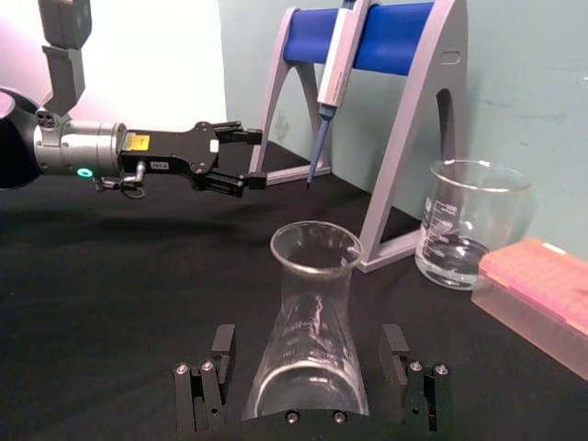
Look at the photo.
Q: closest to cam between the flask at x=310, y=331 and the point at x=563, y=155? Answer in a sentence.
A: Between the flask at x=310, y=331 and the point at x=563, y=155, the one closer to the camera is the flask at x=310, y=331.
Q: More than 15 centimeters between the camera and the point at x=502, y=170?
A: yes
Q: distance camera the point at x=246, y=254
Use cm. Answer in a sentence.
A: From the viewpoint of this photo, the point at x=246, y=254 is 43.0 centimeters away.
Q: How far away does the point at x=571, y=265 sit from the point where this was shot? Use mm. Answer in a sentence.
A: The z-distance from the camera to the point at x=571, y=265 is 331 millimeters.
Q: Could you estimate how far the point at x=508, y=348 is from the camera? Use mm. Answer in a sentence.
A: The point at x=508, y=348 lies at roughly 310 millimeters from the camera.
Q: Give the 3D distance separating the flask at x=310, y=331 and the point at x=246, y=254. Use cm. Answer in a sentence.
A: The distance from the flask at x=310, y=331 to the point at x=246, y=254 is 26.3 centimeters.
